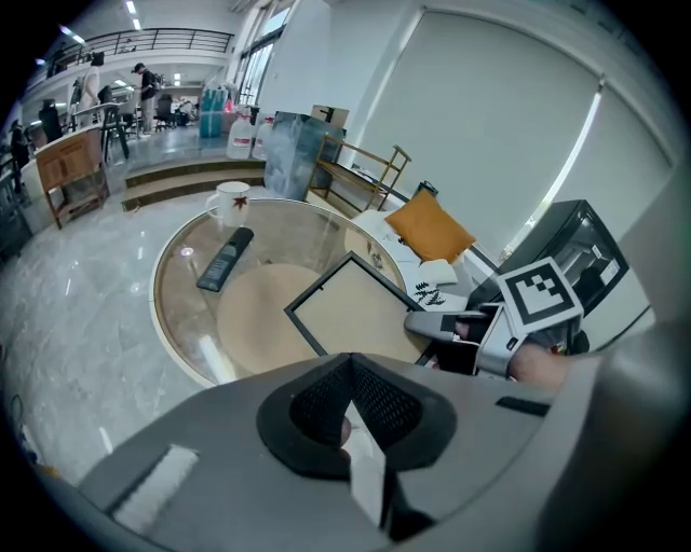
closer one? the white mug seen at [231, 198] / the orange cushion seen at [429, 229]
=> white mug
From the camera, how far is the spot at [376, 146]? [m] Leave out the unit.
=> 1.4
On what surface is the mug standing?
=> A round glass-topped table
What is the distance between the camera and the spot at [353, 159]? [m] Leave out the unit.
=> 1.6
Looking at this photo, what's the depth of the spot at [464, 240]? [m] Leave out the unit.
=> 1.0
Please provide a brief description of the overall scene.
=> A wide-angle view shows a round table holding a mug, a dark elongated object and a dark-edged square frame, with a gripper in the foreground. An orange cushion and a black appliance are visible to the right. People and furniture can be seen in the background of a large indoor space.
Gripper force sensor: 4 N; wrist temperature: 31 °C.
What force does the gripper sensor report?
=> 4 N
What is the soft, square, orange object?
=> A cushion
